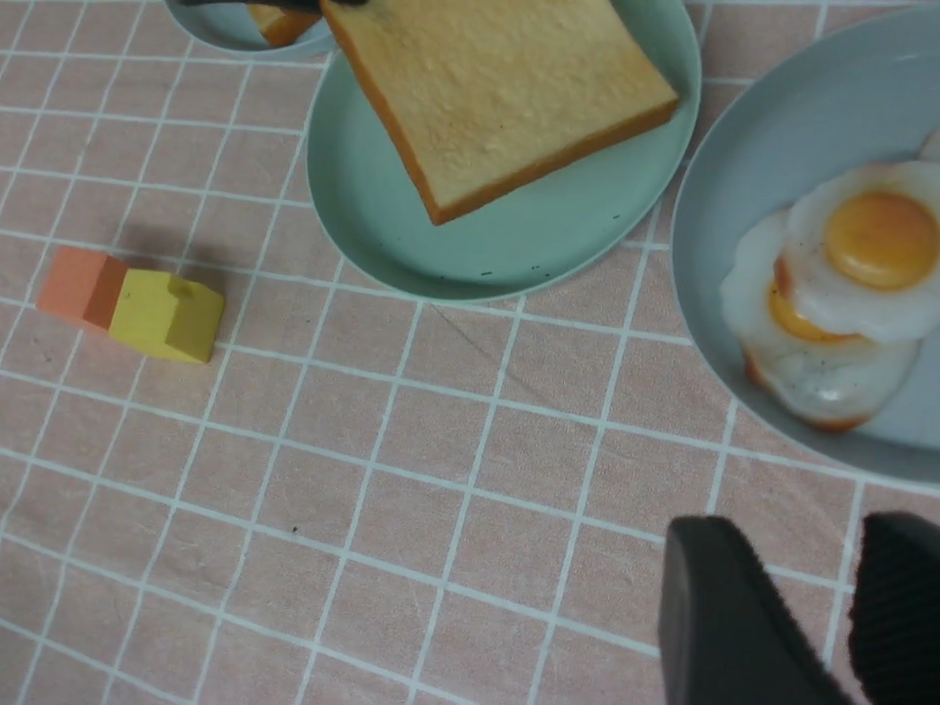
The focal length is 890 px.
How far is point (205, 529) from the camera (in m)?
0.42
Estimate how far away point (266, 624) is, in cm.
39.3
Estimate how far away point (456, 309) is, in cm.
40.2
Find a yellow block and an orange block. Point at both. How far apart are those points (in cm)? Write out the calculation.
Yellow block: pixel (166, 319), depth ~ 42.0 cm
Orange block: pixel (79, 295), depth ~ 44.2 cm
Offset across the image ~ 5.2 cm
Depth offset = 44.2 - 42.0 = 2.2 cm
Distance = sqrt(offset across the image**2 + depth offset**2) = sqrt(5.2**2 + 2.2**2) = 5.6 cm
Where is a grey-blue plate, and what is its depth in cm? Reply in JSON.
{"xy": [845, 109], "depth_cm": 35.9}
